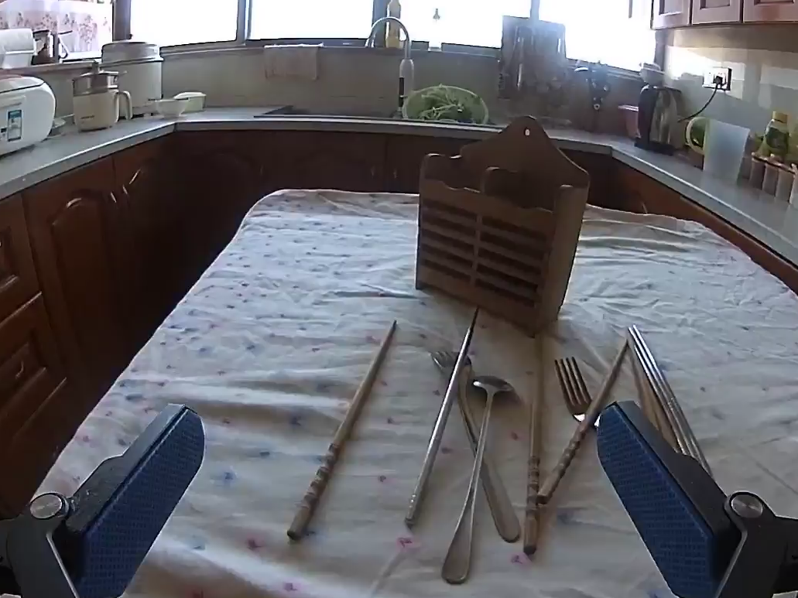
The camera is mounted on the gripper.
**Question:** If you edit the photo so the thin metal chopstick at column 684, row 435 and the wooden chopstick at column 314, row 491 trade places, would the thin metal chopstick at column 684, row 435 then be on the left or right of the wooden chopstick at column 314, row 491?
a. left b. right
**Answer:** a. left

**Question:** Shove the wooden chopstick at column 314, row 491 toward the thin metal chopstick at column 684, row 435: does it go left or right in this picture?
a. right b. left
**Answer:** a. right

